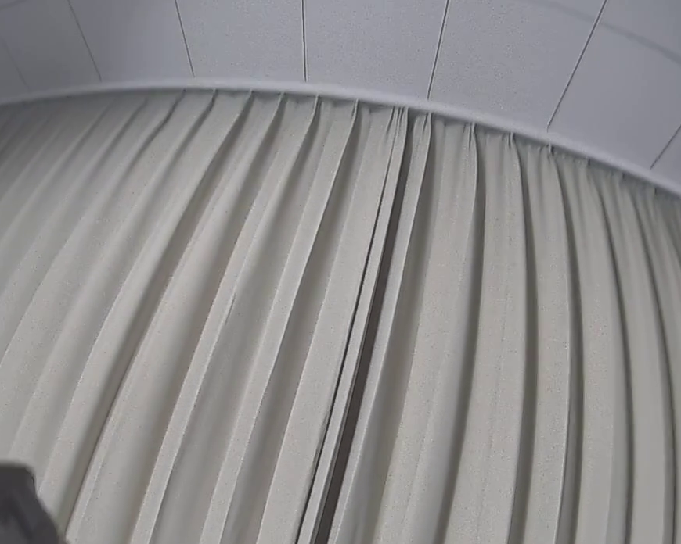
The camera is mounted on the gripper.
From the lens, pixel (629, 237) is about 5.3 ft away.
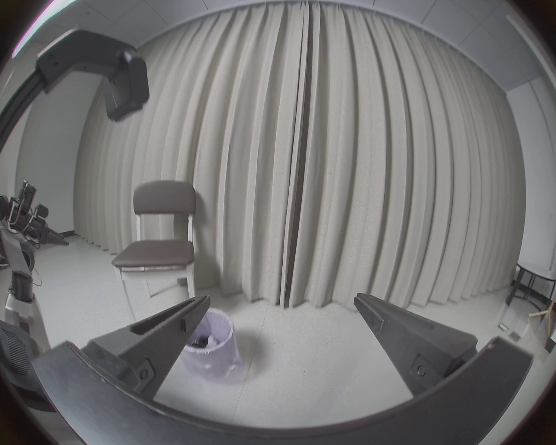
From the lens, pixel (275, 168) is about 3.0 ft away.
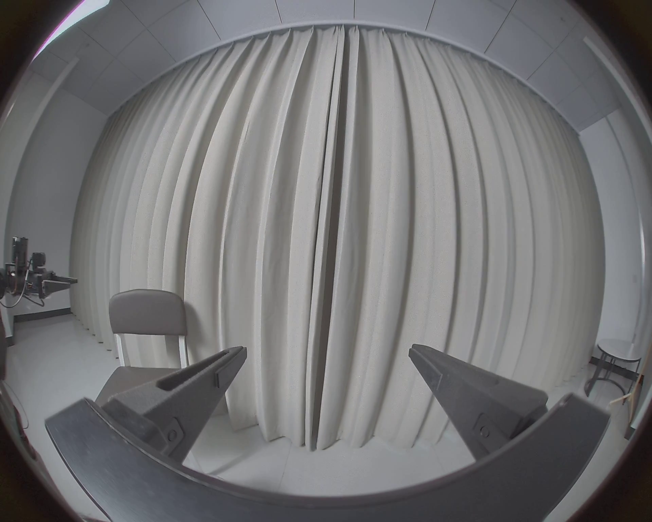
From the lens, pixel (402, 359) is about 2.2 ft away.
